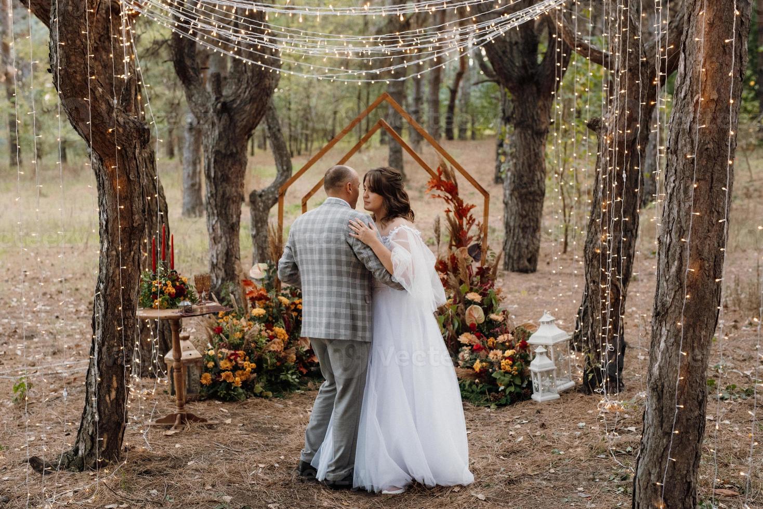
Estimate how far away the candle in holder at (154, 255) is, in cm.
464.1
